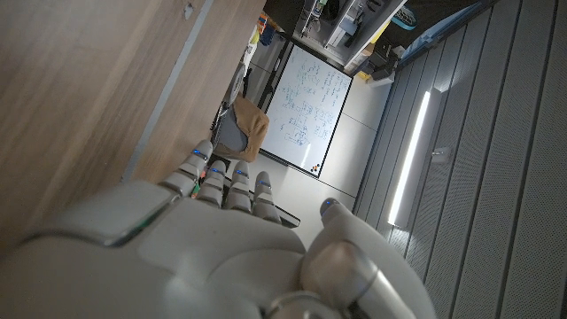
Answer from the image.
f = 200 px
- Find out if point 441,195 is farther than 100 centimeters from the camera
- Yes
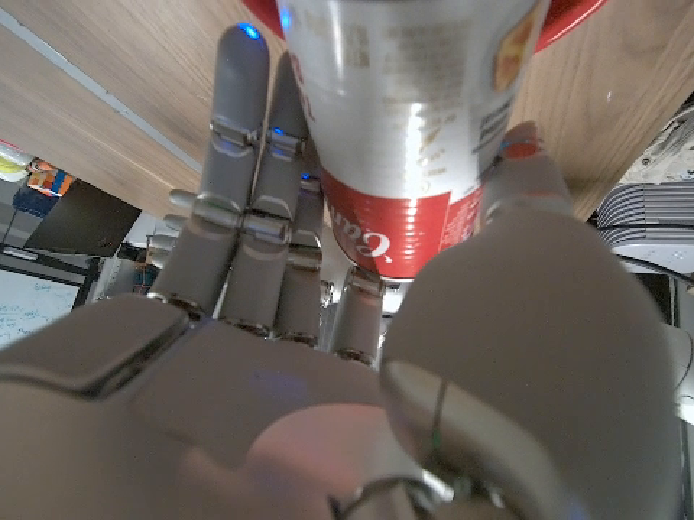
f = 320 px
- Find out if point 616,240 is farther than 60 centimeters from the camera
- Yes
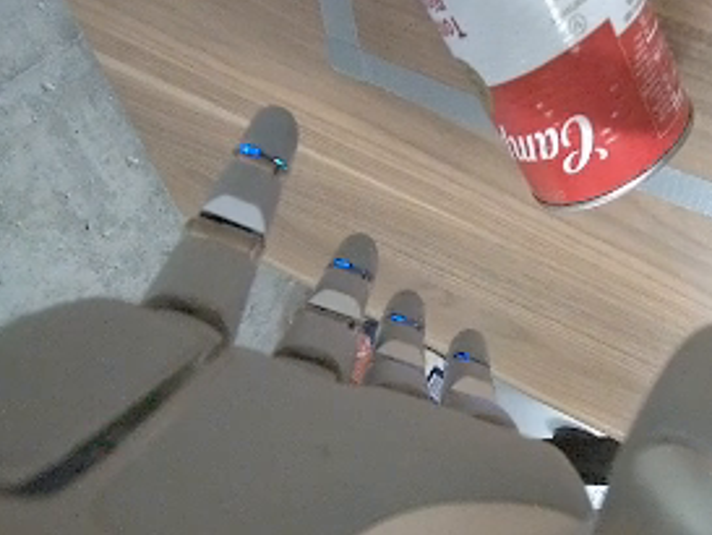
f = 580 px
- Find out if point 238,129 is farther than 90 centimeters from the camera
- No
